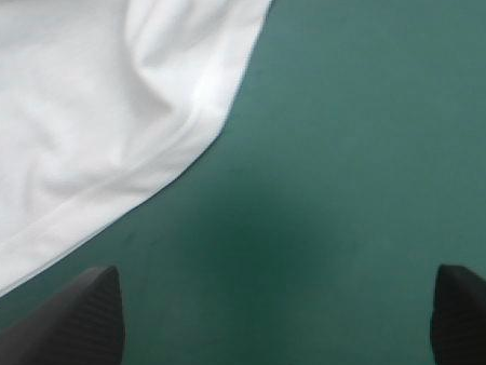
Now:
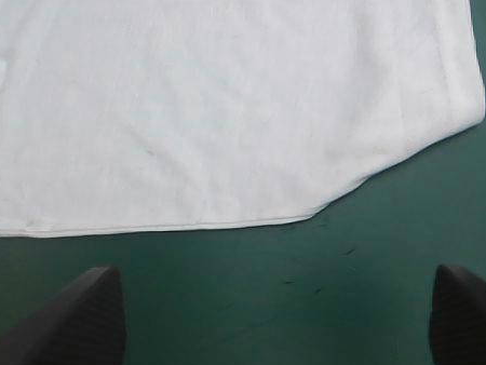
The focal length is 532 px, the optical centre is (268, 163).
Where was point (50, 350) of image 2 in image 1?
on the gripper
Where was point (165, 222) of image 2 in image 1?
hidden
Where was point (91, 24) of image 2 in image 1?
out of view
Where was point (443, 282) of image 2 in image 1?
on the gripper
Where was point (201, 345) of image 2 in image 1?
out of view
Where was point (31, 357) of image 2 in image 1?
on the gripper
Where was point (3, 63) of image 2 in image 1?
out of view
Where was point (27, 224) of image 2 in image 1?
out of view
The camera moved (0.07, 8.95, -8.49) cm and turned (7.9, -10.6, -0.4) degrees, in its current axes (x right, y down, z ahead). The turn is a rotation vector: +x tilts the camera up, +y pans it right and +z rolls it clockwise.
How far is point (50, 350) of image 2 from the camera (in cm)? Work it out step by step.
Same point in image 1: it moves with the camera, so can't triangulate
Depth by eye ≈ 8.6 cm
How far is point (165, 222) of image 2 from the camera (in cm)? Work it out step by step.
Same point in image 1: hidden, so can't triangulate
Depth by eye ≈ 35.2 cm
